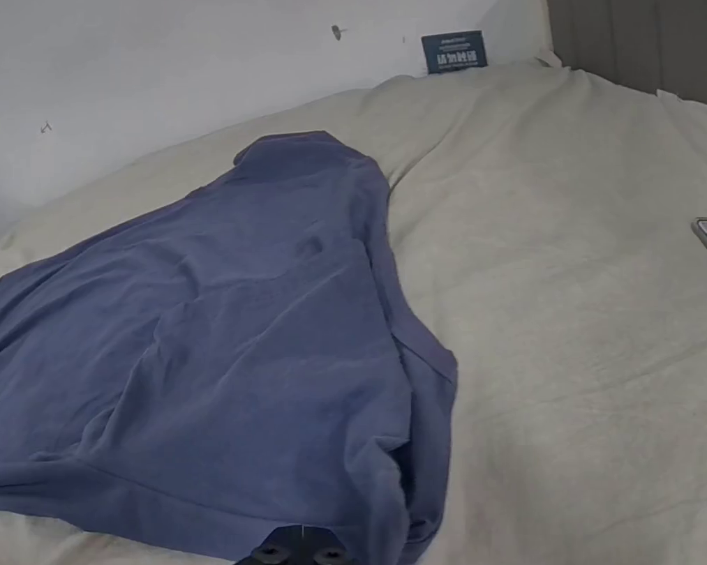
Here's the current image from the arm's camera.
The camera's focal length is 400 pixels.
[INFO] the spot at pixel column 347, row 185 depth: 39 cm
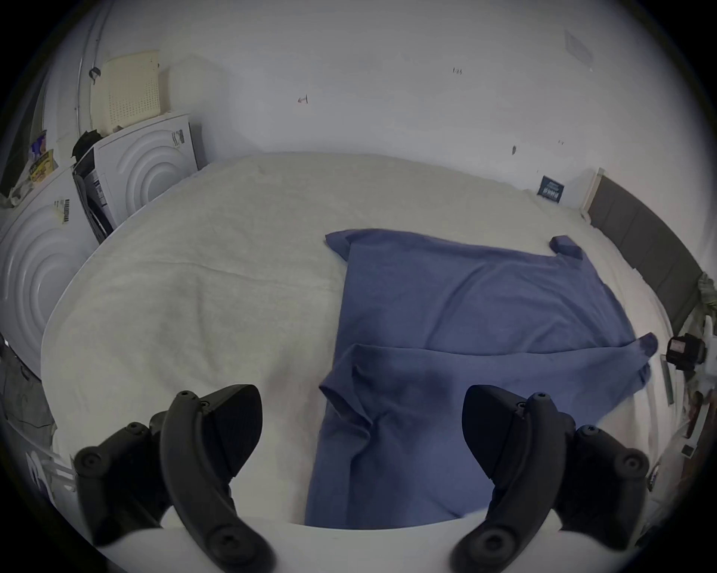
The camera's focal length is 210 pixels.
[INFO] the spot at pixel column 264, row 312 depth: 21 cm
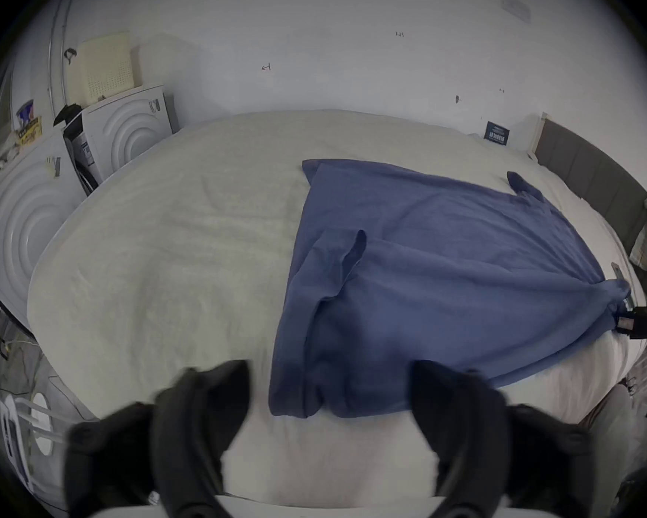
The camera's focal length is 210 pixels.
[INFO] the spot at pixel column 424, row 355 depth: 14 cm
